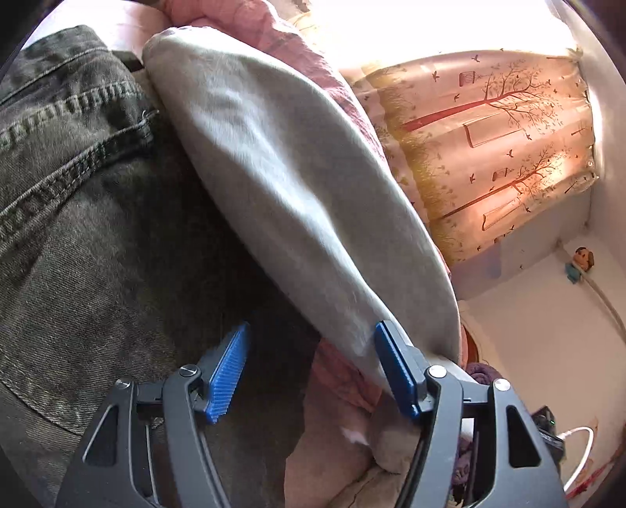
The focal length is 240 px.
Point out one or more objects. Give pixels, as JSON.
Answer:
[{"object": "grey pants", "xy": [297, 203]}]

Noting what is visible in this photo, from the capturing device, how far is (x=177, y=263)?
0.373 feet

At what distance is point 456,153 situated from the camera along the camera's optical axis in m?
0.850

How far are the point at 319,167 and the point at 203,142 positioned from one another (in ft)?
0.203

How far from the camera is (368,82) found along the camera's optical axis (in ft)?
2.373

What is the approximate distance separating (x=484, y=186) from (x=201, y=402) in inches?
51.42

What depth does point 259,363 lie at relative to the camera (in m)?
0.150

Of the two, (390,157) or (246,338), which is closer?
(246,338)

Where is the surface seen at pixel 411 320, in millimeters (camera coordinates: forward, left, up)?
(135, -61, -36)

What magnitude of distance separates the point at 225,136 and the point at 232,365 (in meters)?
0.102

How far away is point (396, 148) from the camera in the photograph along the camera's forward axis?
900 millimetres

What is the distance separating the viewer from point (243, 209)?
10.3 centimetres

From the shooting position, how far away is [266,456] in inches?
4.75

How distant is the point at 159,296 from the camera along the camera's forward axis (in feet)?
0.329

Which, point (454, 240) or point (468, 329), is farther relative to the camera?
point (468, 329)

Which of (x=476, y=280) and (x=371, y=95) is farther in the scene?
(x=476, y=280)

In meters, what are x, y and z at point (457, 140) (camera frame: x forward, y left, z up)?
(0.824, -0.648, 0.536)

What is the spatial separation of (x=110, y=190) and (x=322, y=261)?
106mm
